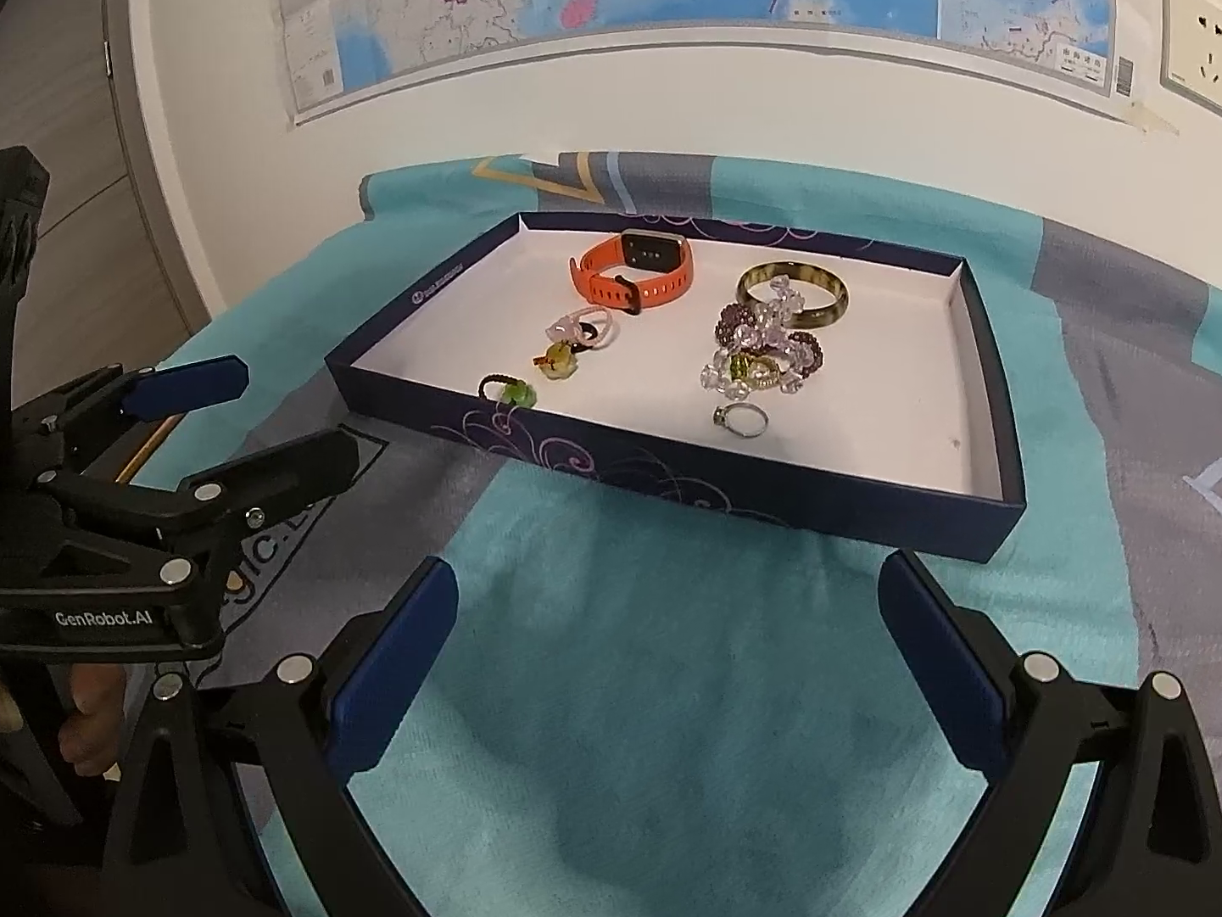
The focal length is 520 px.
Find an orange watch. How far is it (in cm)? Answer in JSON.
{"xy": [650, 251], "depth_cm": 30.6}
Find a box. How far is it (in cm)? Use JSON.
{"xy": [895, 446], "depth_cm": 19.5}
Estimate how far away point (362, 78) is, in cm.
44.2
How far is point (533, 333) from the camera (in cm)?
27.0
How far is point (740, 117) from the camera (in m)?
0.35
